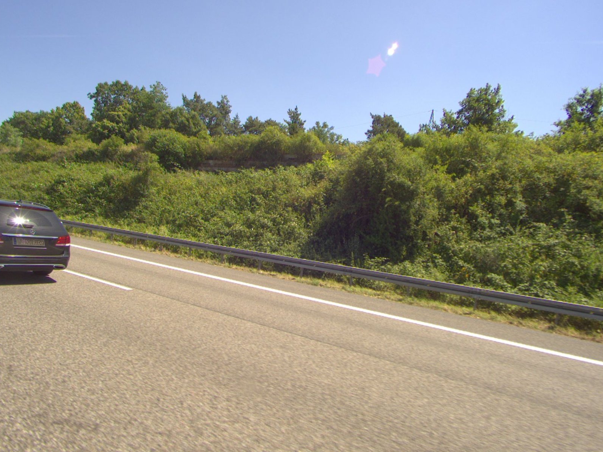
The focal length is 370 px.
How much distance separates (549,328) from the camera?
10491 millimetres

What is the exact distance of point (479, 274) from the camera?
13.5 metres

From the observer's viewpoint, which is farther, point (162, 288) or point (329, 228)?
point (329, 228)

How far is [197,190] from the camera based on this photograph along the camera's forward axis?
82.4 ft

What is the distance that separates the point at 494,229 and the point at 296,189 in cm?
985

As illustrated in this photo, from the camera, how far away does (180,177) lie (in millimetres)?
29337

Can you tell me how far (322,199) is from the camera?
19883mm

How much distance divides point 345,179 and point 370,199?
1545 millimetres

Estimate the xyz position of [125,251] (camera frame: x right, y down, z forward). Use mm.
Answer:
(-7706, 1074, 15821)

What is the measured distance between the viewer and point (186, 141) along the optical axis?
32.6 metres

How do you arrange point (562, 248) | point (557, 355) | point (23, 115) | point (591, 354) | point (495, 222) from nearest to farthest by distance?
point (557, 355), point (591, 354), point (562, 248), point (495, 222), point (23, 115)

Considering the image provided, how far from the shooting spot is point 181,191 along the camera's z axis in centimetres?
2642

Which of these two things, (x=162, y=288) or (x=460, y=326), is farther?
(x=460, y=326)

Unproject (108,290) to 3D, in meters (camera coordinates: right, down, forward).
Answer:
(-3.85, 1.23, 7.17)

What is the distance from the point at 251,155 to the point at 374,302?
2183 cm

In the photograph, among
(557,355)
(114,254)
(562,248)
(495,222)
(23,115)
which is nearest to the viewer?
(557,355)

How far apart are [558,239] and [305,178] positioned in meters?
12.7

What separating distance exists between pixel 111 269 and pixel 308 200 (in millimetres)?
11838

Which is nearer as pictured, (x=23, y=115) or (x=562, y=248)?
(x=562, y=248)

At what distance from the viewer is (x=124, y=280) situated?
8434 mm

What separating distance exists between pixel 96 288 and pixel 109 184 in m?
24.1

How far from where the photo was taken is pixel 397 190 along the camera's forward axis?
55.1 feet

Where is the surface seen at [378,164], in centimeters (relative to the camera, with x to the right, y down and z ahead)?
(340, -261, 1680)
